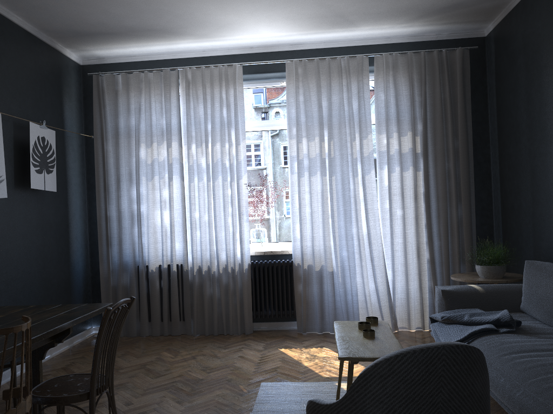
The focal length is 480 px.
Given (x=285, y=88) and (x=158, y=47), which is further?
(x=285, y=88)

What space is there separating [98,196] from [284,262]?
2069mm

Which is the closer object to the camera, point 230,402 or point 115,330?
point 115,330

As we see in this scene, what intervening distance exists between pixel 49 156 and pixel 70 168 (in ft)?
1.94

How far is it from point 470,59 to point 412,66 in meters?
0.67

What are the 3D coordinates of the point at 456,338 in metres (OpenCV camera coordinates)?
(1.15, 0.79, 3.05)

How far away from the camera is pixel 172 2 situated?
3.96 metres

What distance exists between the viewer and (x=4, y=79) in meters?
3.91

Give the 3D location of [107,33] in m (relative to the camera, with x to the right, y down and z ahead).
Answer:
(-1.60, -1.72, 4.53)

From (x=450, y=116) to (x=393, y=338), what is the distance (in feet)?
9.80

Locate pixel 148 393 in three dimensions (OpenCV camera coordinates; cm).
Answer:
(-89, 125, 334)

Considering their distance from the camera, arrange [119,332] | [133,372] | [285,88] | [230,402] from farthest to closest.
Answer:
[285,88] → [133,372] → [230,402] → [119,332]

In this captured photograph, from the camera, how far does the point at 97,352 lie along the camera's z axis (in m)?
2.26

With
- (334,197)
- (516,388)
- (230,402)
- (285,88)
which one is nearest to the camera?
(516,388)

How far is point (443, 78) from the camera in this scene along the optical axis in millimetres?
4758

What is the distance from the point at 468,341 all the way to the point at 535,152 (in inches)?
73.1

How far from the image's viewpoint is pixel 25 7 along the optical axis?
12.8ft

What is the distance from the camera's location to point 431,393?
1.38 metres

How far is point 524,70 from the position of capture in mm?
4056

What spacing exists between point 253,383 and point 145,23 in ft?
10.7

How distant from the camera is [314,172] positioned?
190 inches

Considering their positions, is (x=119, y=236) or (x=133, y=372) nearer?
(x=133, y=372)

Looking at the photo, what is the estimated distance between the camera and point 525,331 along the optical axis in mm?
2941
